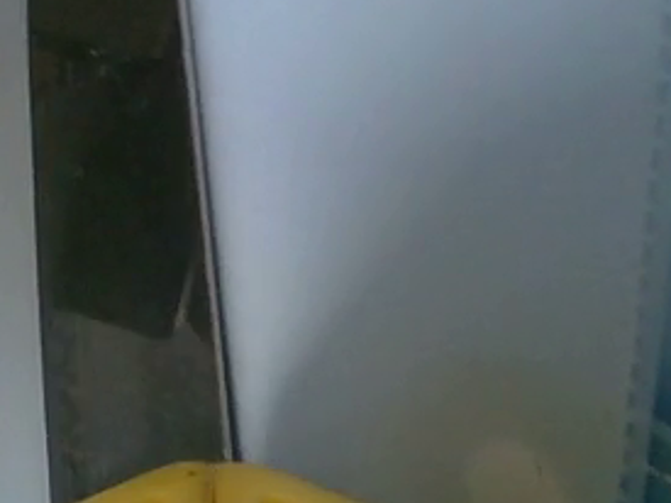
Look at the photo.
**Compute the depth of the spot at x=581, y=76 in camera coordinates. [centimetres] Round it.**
Close to 7 centimetres.

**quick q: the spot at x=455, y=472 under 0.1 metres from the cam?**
Yes.

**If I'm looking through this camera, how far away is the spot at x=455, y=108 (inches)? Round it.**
Roughly 3 inches.

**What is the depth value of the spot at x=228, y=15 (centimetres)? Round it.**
8 centimetres.

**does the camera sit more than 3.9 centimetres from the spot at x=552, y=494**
Yes.

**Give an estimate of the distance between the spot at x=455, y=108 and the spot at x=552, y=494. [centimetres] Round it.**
approx 3 centimetres

